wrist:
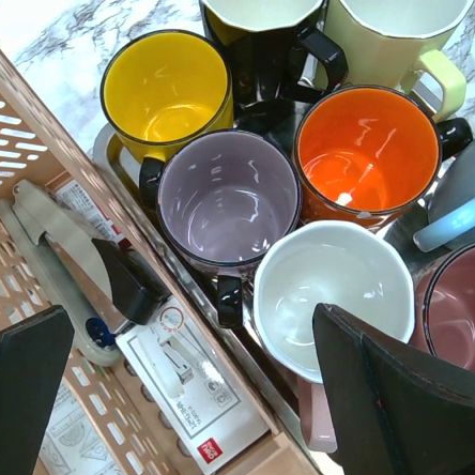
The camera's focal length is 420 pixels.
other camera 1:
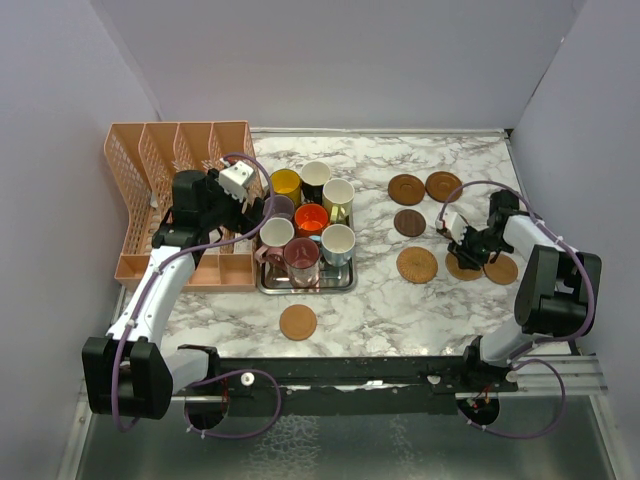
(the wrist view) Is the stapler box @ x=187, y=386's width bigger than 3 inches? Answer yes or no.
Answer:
no
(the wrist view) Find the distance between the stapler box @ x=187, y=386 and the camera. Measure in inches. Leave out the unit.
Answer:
11.0
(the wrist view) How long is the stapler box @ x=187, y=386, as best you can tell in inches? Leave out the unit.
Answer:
4.1
